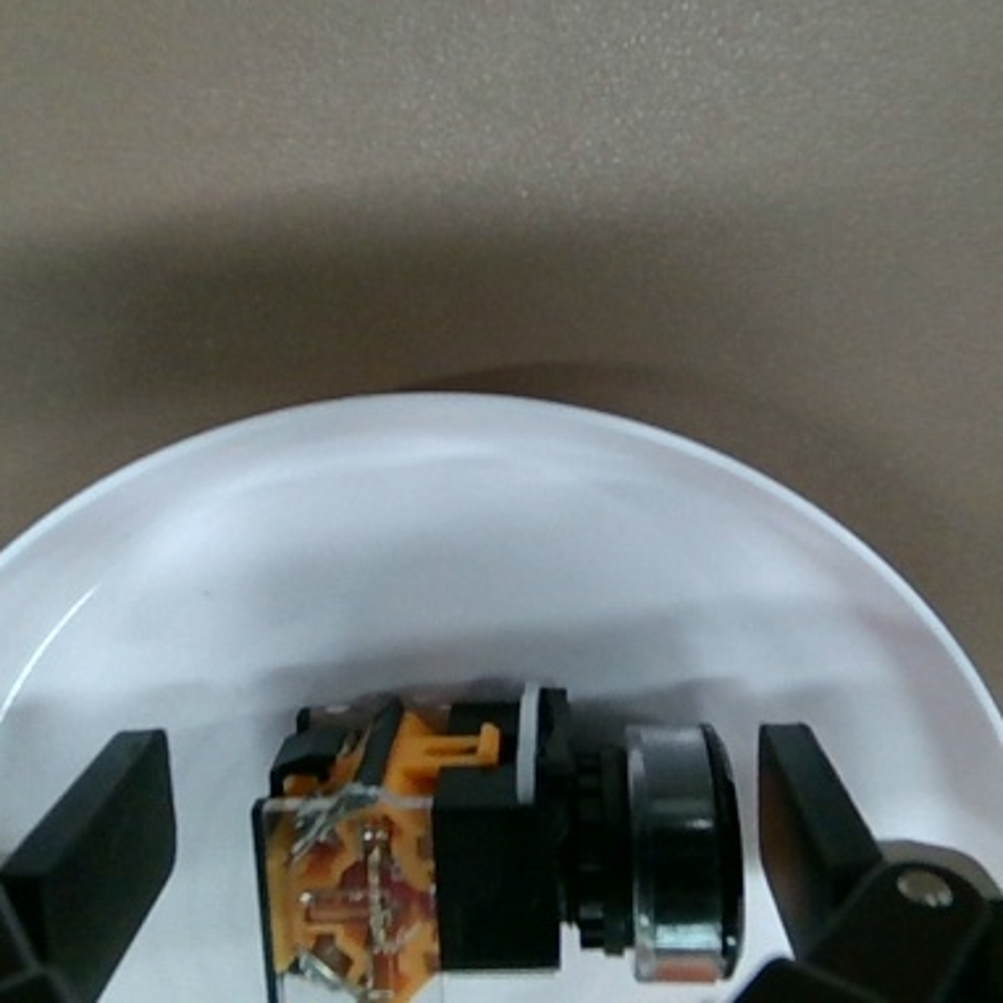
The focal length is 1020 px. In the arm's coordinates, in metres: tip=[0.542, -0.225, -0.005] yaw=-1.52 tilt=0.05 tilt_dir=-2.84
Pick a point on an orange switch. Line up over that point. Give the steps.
Orange switch: pixel (473, 846)
Going straight down, the gripper lands at: (464, 746)
Error right in the image ≈ 0.002 m
Error up in the image ≈ 0.001 m
Image right, in the arm's axes = (cos(yaw), sin(yaw)) = (cos(-1.52), sin(-1.52)) = (0.051, -0.999)
Image up, in the arm's axes = (-sin(yaw), cos(yaw)) = (0.999, 0.051)
Move = error right × image right + error up × image up = 0.002 × (0.051, -0.999) + 0.001 × (0.999, 0.051) = (0.001, -0.002) m
Goal = tip + move = (0.542, -0.225) + (0.001, -0.002) = (0.543, -0.227) m
Length of the move = √(0.001² + (-0.002)²) = 0.002 m
Lined up already (within 0.02 m)? 0.002 < 0.02, so yes
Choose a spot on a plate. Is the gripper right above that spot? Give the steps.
Plate: pixel (473, 531)
Going straight down, the gripper lands at: (464, 746)
Error right in the image ≈ 0.003 m
Error up in the image ≈ 0.038 m
Image right, in the arm's axes = (cos(yaw), sin(yaw)) = (cos(-1.52), sin(-1.52)) = (0.051, -0.999)
Image up, in the arm's axes = (-sin(yaw), cos(yaw)) = (0.999, 0.051)
Move = error right × image right + error up × image up = 0.003 × (0.051, -0.999) + 0.038 × (0.999, 0.051) = (0.038, -0.001) m
Goal = tip + move = (0.542, -0.225) + (0.038, -0.001) = (0.580, -0.226) m
Length of the move = √(0.038² + (-0.001)²) = 0.038 m
Lined up (within 0.02 m)? 0.038 ≥ 0.02, so no
